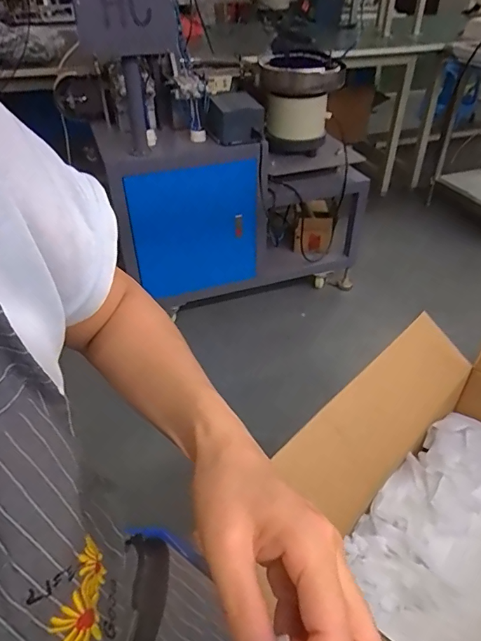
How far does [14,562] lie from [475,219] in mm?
2528

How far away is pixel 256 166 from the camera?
4.681ft

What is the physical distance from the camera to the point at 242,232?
155.3cm

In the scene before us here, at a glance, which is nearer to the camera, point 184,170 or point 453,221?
point 184,170

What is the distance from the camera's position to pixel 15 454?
20.8 cm

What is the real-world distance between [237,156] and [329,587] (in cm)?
138.3

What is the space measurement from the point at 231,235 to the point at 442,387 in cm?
97.3

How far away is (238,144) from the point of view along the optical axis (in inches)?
55.36

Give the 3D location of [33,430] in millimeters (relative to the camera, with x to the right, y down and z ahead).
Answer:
(-99, 53, 219)

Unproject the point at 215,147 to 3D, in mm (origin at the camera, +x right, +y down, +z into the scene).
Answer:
(-78, -544, 1449)

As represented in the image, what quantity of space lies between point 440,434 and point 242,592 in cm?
59.6

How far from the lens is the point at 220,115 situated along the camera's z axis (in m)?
1.416

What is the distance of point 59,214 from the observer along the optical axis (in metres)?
0.256

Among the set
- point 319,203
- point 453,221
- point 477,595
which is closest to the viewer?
point 477,595

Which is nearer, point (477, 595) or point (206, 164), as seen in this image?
point (477, 595)

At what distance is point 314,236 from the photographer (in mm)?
1822

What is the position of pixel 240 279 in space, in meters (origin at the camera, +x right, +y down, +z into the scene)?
(-0.001, -0.149, 1.670)

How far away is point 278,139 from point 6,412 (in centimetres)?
162.1

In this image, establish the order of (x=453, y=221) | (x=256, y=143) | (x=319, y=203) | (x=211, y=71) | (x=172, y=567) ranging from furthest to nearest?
(x=453, y=221) → (x=319, y=203) → (x=211, y=71) → (x=256, y=143) → (x=172, y=567)

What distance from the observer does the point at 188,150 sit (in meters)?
1.489

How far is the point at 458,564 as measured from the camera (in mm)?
622

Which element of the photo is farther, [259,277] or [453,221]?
[453,221]

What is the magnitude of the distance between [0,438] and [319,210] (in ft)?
6.219
